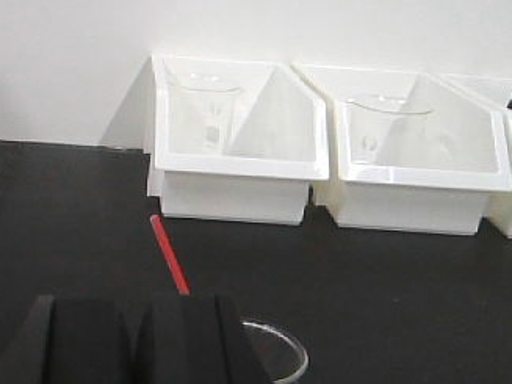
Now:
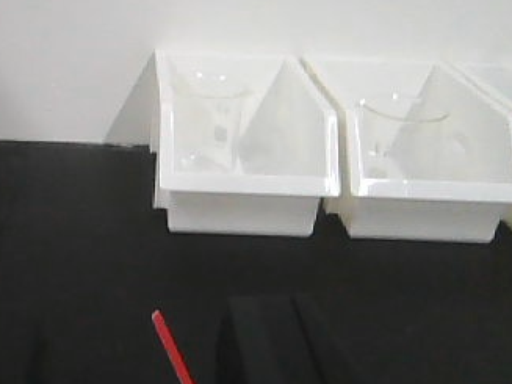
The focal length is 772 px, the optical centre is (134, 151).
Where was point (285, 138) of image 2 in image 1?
[276, 135]
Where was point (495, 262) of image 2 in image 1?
[477, 250]
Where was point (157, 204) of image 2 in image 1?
[150, 192]
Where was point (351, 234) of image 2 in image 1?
[339, 223]
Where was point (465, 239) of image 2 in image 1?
[450, 230]
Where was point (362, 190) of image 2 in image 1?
[350, 175]
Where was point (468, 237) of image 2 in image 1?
[453, 229]
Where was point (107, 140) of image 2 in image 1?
[102, 143]
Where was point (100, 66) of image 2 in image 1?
[98, 67]
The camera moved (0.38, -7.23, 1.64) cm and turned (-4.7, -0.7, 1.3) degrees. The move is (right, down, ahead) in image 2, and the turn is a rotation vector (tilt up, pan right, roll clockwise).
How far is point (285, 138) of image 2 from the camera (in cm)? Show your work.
In image 1: (276, 135)
Lens distortion: small
Corrected for the turn = (276, 135) rotated by (4.7, 0.7, -1.3) degrees = (285, 68)
Parallax in y = 68 - 138 = -70 px
Pixels from centre = 68 - 151 = -83 px
Depth = (focal length * move down - pixels from centre * move ahead) / parallax = (772 * (-7.23) - (-83) * 1.64) / (-70) = (-5581.56 - (-136.12)) / (-70) = -5445.44 / (-70) = 77.8 cm
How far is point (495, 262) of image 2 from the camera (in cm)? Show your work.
In image 1: (477, 250)
Lens distortion: small
Corrected for the turn = (477, 250) rotated by (4.7, 0.7, -1.3) degrees = (487, 179)
Parallax in y = 179 - 262 = -83 px
Pixels from centre = 179 - 151 = 28 px
Depth = (focal length * move down - pixels from centre * move ahead) / parallax = (772 * (-7.23) - 28 * 1.64) / (-83) = (-5581.56 - 45.92) / (-83) = -5627.48 / (-83) = 67.8 cm
